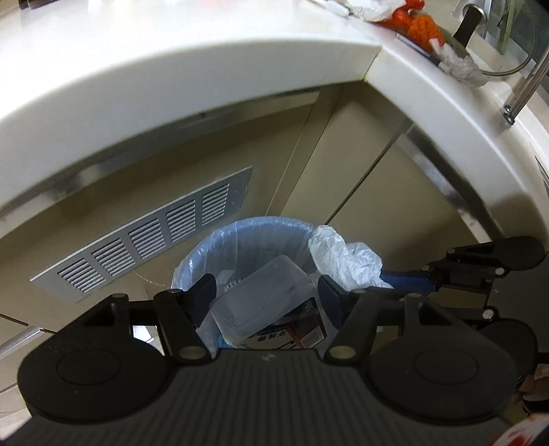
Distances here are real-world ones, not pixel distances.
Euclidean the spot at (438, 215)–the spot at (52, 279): 35.9 cm
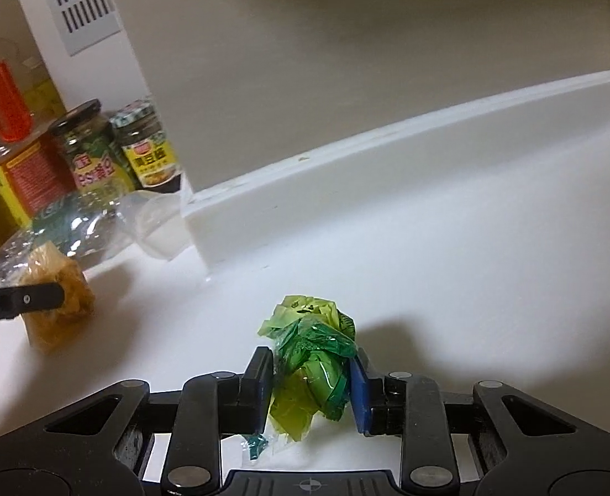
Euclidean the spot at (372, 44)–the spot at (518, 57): 12.6 cm
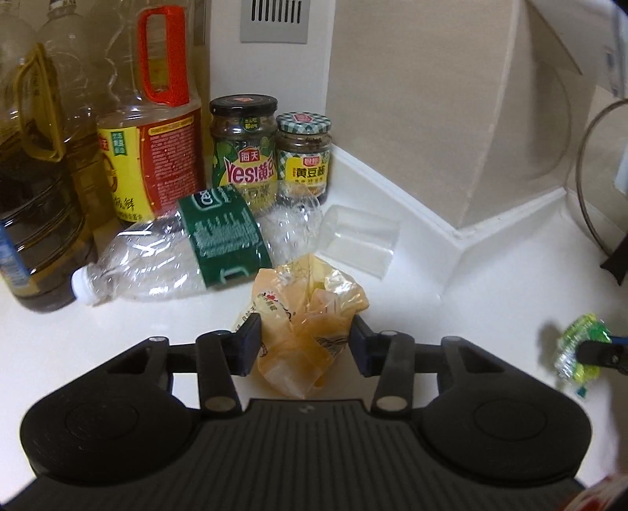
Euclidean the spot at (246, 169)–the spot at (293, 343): 18.5 cm
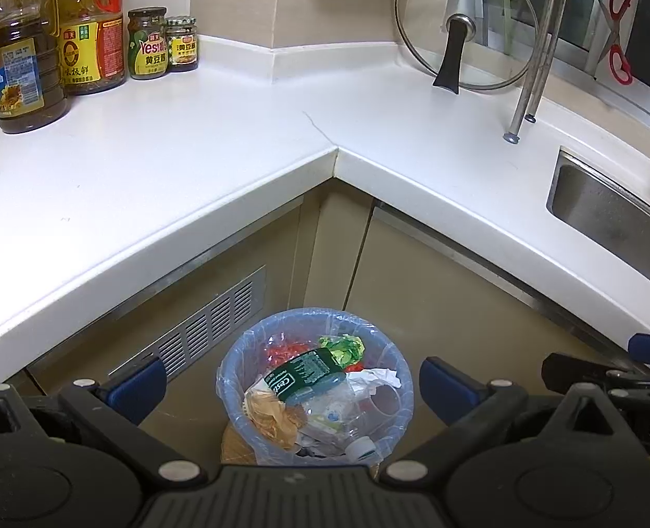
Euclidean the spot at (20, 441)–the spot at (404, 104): 65.3 cm
